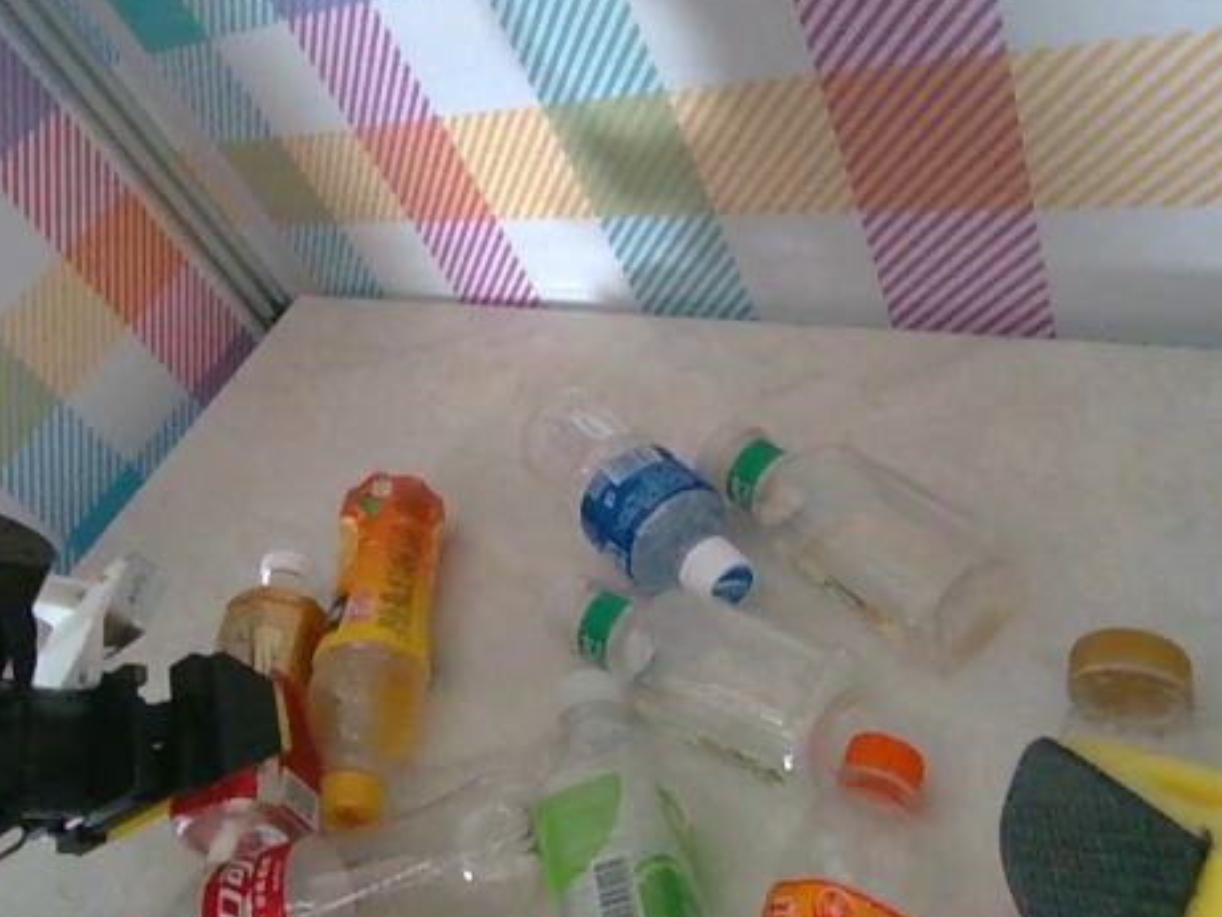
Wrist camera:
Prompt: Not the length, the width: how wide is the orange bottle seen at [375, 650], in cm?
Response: 5.8 centimeters

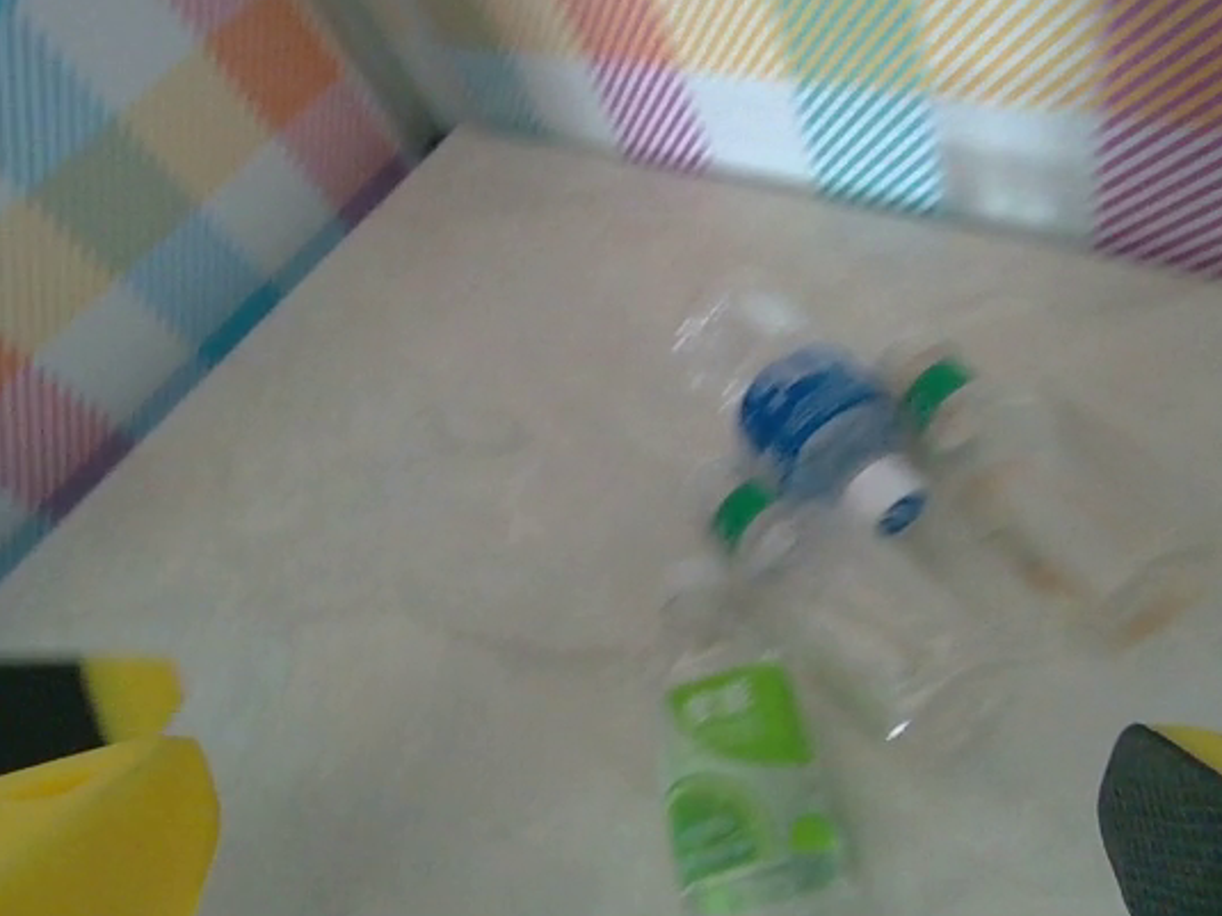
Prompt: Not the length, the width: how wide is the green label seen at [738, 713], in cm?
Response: 4.1 centimeters

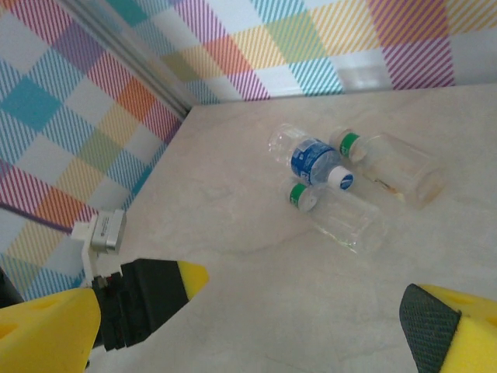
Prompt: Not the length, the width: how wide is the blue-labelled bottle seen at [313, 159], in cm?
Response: 6.0 centimeters

